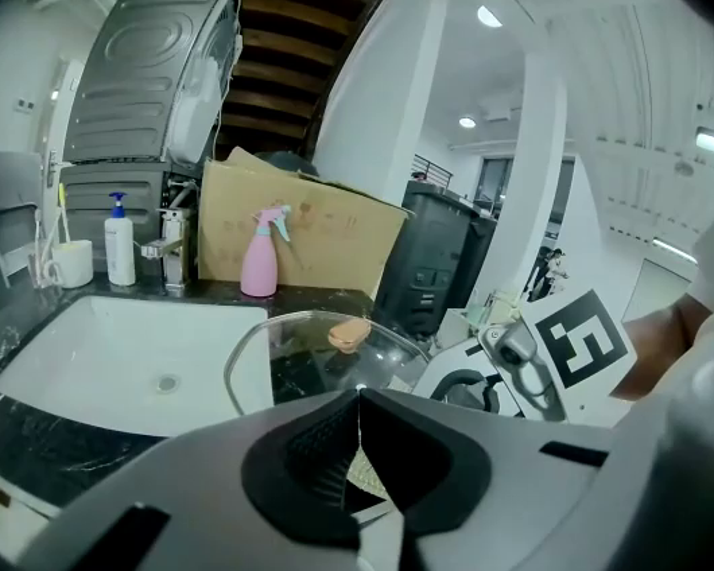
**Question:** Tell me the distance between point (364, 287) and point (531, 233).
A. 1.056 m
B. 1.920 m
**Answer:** A. 1.056 m

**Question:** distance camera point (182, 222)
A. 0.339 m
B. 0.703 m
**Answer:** A. 0.339 m

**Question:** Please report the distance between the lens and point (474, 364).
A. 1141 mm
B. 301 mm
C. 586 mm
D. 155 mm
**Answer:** D. 155 mm

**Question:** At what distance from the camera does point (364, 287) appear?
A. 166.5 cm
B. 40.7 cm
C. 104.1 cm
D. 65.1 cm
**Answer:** D. 65.1 cm

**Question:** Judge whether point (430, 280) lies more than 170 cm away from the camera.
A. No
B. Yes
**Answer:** A. No

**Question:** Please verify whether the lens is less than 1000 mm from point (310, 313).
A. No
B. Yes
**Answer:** B. Yes

